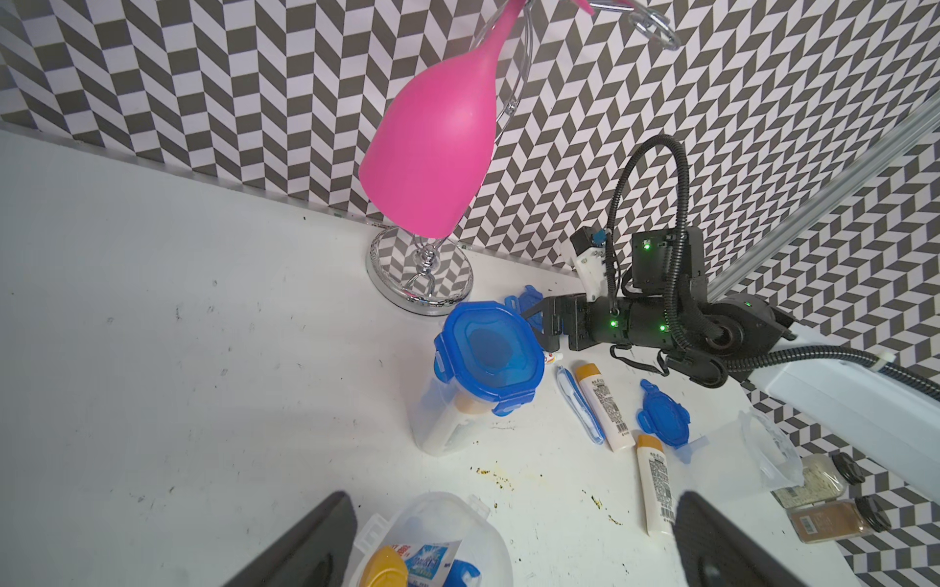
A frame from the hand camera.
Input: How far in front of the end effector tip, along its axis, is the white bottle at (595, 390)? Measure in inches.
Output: 12.2 in
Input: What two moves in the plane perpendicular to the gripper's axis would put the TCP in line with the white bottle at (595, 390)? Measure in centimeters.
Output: right: 13.5 cm, then down: 21.1 cm
